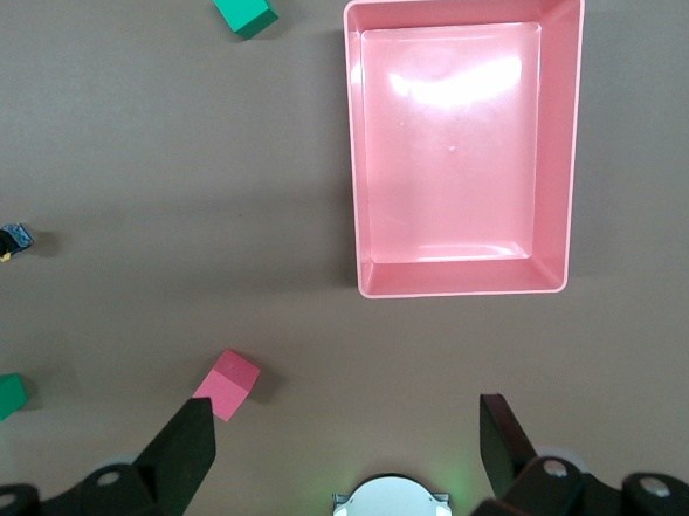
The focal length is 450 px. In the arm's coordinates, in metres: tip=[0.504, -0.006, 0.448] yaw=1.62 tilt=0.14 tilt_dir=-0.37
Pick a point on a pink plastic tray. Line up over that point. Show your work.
Pink plastic tray: at (562, 142)
Where the gripper would land: (384, 200)
Offset right in the image ≈ 0.203 m
Offset up in the image ≈ 0.076 m
Image right, in the arm's axes = (cos(yaw), sin(yaw)) = (cos(1.62), sin(1.62)) = (-0.049, 0.999)
Image up, in the arm's axes = (-sin(yaw), cos(yaw)) = (-0.999, -0.049)
Move = offset right * image right + offset up * image up = 0.203 * (-0.049, 0.999) + 0.076 * (-0.999, -0.049) = (-0.086, 0.199) m
Target = tip + move = (0.504, -0.006) + (-0.086, 0.199) = (0.418, 0.193) m
Distance to move = sqrt((-0.086)^2 + 0.199^2) = 0.217 m
Lined up before the move (within 0.02 m)? 0.217 >= 0.02, so no
